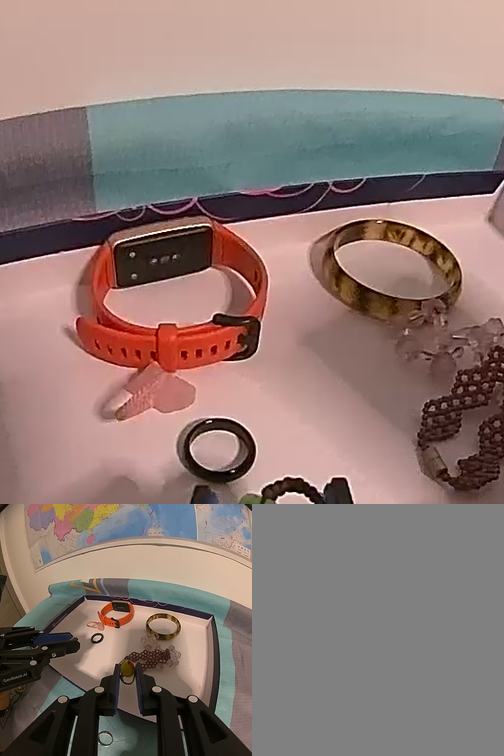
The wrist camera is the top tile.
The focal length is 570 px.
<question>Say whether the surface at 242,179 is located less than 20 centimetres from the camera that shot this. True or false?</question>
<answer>false</answer>
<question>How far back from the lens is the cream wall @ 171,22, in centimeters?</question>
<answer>26.7</answer>
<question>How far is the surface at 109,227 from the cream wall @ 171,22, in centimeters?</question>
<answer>11.6</answer>
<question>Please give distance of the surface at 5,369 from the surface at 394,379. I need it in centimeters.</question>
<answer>13.9</answer>
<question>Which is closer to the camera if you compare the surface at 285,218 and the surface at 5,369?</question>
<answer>surface at 5,369</answer>
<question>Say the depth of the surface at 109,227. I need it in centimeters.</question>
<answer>22.0</answer>
